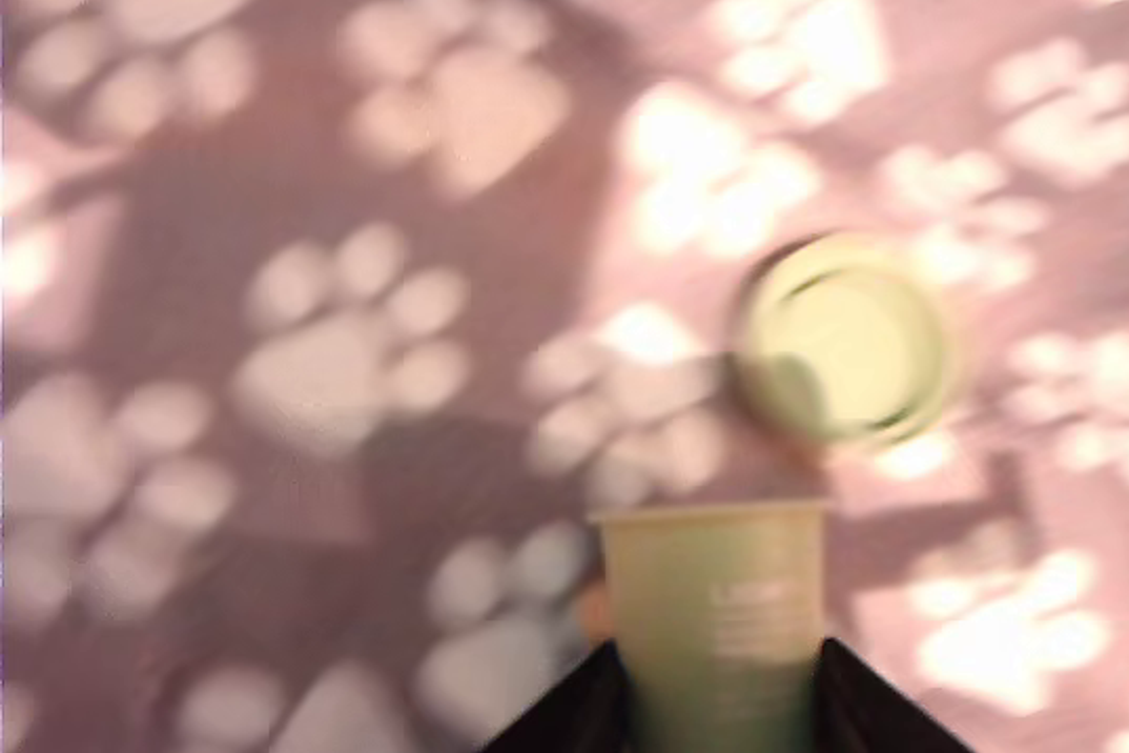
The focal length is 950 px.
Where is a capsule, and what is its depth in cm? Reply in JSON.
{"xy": [717, 653], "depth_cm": 11.1}
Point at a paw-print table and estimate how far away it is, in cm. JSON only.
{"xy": [316, 156], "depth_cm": 14.3}
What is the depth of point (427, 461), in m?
0.14
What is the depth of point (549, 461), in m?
0.14
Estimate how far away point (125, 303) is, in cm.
13.3
